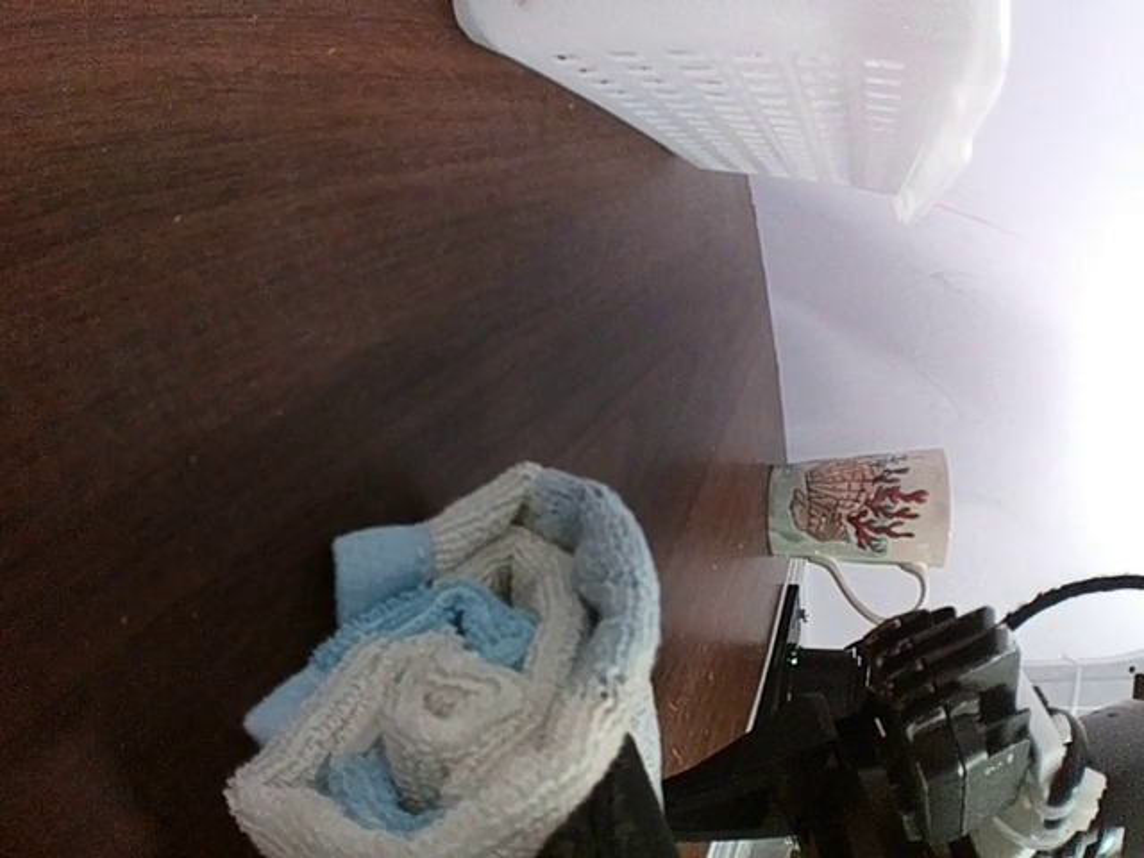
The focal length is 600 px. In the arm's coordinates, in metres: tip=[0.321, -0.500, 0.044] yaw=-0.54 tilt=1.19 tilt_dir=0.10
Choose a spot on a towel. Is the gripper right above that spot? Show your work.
Towel: pixel (474, 696)
Where the gripper would land: (432, 724)
Offset right in the image ≈ -0.028 m, ignoring height (the point only appears right of the landing spot because of the viewpoint)
Offset up in the image ≈ 0.017 m
Image right, in the arm's axes = (cos(yaw), sin(yaw)) = (cos(-0.54), sin(-0.54)) = (0.858, -0.514)
Image up, in the arm's axes = (-sin(yaw), cos(yaw)) = (0.514, 0.858)
Move = offset right × image right + offset up × image up = -0.028 × (0.858, -0.514) + 0.017 × (0.514, 0.858) = (-0.015, 0.029) m
Goal = tip + move = (0.321, -0.500) + (-0.015, 0.029) = (0.306, -0.471) m
Length of the move = √((-0.015)² + 0.029²) = 0.033 m
Lined up (within 0.02 m)? 0.033 ≥ 0.02, so no
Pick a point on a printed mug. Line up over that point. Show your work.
Printed mug: pixel (864, 508)
Where the gripper would land: (432, 724)
Offset right in the image ≈ 0.361 m
Offset up in the image ≈ 0.060 m
Image right, in the arm's axes = (cos(yaw), sin(yaw)) = (cos(-0.54), sin(-0.54)) = (0.858, -0.514)
Image up, in the arm's axes = (-sin(yaw), cos(yaw)) = (0.514, 0.858)
Move = offset right × image right + offset up × image up = 0.361 × (0.858, -0.514) + 0.060 × (0.514, 0.858) = (0.341, -0.134) m
Goal = tip + move = (0.321, -0.500) + (0.341, -0.134) = (0.662, -0.634) m
Length of the move = √(0.341² + (-0.134)²) = 0.366 m
Lined up before moving (within 0.02 m)? 0.366 ≥ 0.02, so no
